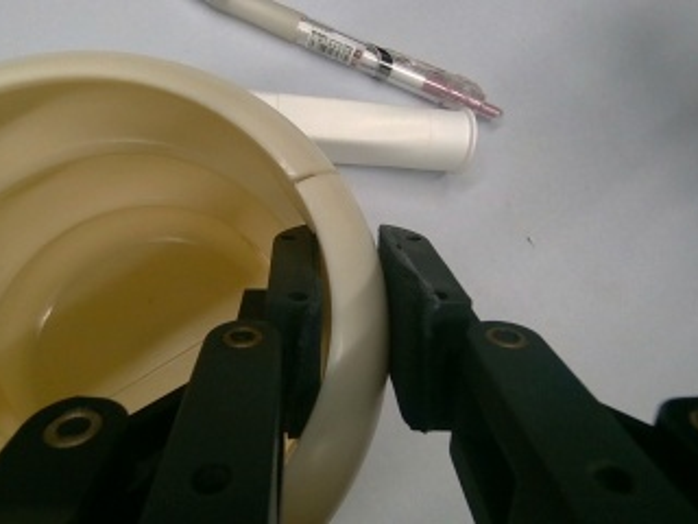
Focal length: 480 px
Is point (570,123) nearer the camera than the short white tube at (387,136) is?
nope
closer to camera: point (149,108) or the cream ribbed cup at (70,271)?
It's point (149,108).
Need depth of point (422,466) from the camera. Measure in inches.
I'd say 7.0 in.
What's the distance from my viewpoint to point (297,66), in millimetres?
Close to 200 mm.
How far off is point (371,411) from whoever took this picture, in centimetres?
Approximately 8.7 cm.
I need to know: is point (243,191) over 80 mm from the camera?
yep
